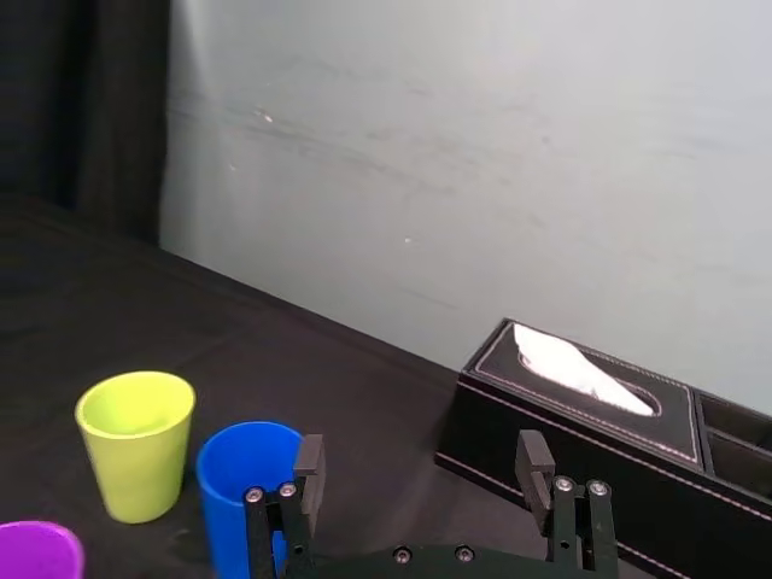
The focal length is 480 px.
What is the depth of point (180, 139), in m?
0.980
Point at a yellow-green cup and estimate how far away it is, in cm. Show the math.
Location: (133, 416)
Edges: (124, 374), (169, 508)
Span in pixels = √((169 − 124)² + (508 − 374)²) = 141 px
True span ≈ 9.3 cm
Distance from the camera = focal length × true span ÷ span in pixels = 480 × 9.3 ÷ 141 = 31.7 cm
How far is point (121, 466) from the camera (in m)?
0.272
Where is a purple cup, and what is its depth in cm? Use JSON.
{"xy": [39, 549], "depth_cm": 21.4}
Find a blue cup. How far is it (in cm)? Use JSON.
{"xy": [247, 455], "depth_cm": 29.6}
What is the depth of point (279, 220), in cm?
92.2
